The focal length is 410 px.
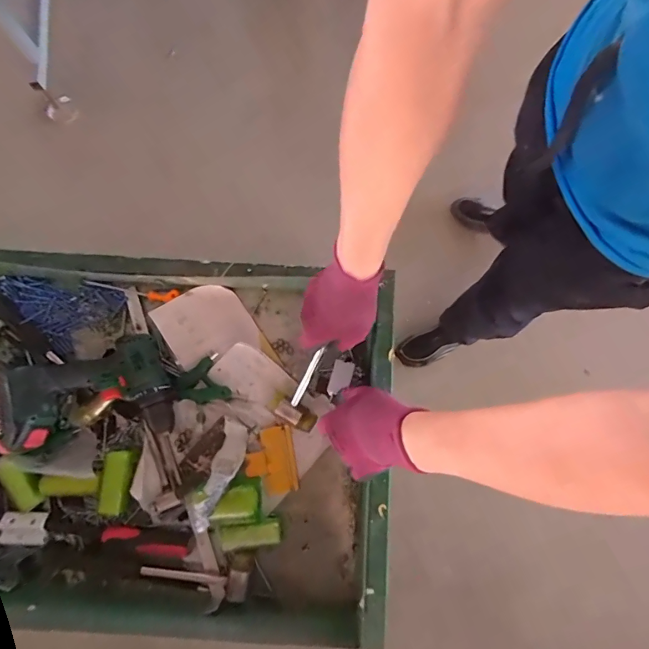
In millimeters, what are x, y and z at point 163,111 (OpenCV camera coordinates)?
(-423, -560, 1105)

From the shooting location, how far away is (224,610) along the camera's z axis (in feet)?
1.843

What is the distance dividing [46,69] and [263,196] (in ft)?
2.738

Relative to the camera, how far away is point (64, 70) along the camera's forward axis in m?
1.440

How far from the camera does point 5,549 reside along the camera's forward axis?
0.602 meters

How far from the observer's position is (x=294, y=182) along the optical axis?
135.2cm

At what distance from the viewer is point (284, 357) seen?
65.5cm

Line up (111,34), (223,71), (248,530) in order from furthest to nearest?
(111,34)
(223,71)
(248,530)

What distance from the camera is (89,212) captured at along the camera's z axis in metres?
1.173

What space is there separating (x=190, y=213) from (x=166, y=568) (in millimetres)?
1007

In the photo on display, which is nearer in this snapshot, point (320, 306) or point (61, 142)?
point (320, 306)

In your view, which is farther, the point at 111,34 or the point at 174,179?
the point at 111,34

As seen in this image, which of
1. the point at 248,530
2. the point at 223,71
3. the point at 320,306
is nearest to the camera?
the point at 320,306

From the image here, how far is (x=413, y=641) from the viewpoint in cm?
109.7

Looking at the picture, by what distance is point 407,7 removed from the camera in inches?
10.62

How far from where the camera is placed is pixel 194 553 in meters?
0.596

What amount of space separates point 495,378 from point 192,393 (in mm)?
1007

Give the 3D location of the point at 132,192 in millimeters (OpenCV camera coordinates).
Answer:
(-541, -372, 1181)

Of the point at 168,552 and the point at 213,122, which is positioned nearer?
the point at 168,552

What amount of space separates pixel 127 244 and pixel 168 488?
0.880m

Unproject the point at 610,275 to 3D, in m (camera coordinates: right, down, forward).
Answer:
(0.395, -0.068, 0.557)

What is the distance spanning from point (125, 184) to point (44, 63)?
623mm

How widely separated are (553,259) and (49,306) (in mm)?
799
